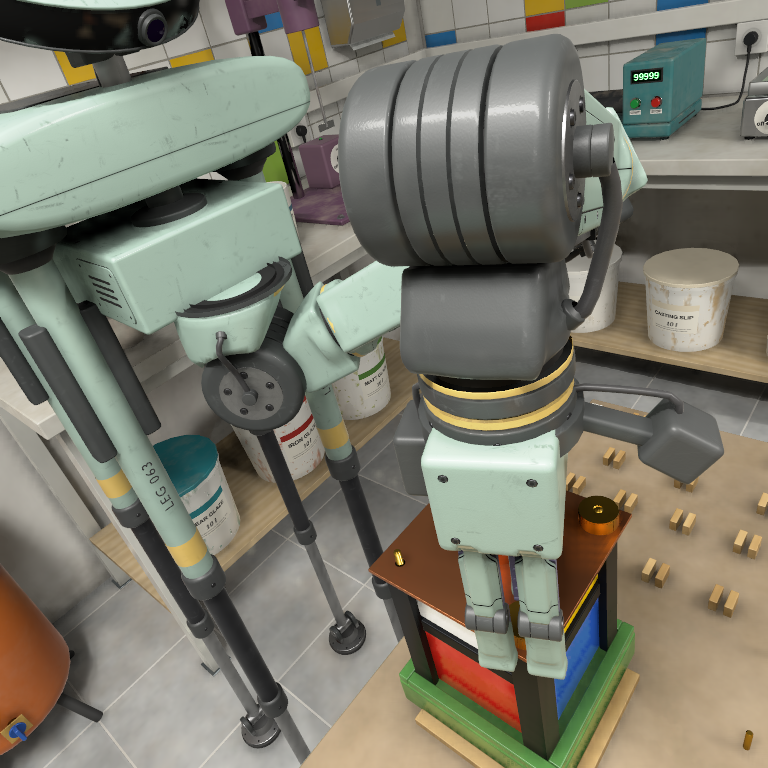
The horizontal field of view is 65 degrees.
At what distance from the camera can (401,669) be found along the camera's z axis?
1.694ft

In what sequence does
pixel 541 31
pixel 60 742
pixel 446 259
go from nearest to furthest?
pixel 446 259, pixel 60 742, pixel 541 31

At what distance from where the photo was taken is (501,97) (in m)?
0.164

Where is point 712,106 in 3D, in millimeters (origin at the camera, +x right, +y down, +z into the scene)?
(984, -832, 1793)

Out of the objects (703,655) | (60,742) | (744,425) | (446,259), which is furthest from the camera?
(744,425)

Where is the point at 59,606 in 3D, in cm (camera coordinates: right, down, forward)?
(-97.9, 67.1, 180.5)

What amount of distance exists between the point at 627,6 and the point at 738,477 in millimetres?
1866

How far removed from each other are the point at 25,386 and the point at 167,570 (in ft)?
1.398

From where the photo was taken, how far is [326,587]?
4.642ft

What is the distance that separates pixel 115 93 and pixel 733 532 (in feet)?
2.229

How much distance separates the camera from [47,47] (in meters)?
0.465

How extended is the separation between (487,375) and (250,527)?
1538 mm

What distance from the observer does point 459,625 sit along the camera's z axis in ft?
1.295

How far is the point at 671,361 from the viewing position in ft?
6.152

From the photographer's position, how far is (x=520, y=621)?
28.6 cm

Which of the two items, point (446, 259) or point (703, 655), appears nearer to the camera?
point (446, 259)

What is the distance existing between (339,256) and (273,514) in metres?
0.730

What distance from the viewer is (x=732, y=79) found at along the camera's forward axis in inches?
71.75

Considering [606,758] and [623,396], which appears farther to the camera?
[623,396]

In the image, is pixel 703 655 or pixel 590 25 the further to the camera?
pixel 590 25

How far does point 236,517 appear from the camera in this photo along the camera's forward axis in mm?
1641

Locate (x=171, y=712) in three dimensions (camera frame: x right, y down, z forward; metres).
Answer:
(-0.526, 0.813, 1.481)

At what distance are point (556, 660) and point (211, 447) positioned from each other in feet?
4.509
